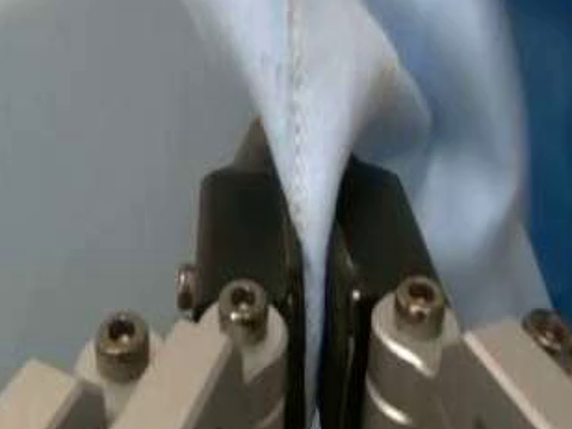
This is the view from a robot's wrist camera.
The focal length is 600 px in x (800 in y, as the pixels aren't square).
From the viewpoint of this photo, the point at (389, 400) is 9.6 cm away.
Along the camera's viewing axis, the point at (236, 338) is 9.3 cm out.
The offset in depth of the point at (88, 106) relative to the point at (247, 234) is 50.7 cm.
Of the point at (379, 305) and the point at (67, 221), the one in front from the camera's view is the point at (379, 305).
